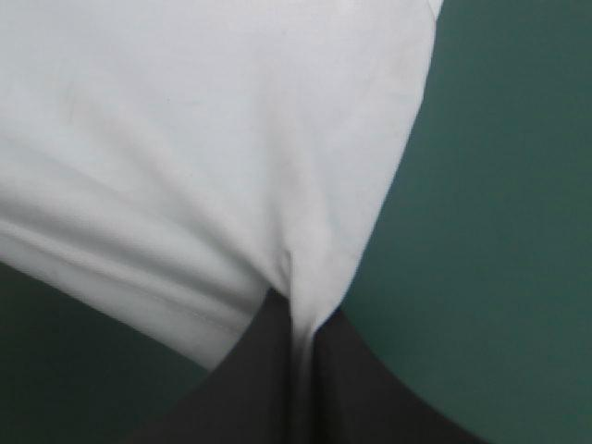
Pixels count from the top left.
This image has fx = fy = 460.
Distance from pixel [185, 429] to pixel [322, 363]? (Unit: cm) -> 3
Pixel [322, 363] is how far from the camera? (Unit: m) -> 0.09
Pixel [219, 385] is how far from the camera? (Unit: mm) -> 75
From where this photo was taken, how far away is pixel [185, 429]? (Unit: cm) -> 6
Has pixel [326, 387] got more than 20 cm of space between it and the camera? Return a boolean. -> false
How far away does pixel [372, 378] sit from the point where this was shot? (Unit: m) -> 0.08
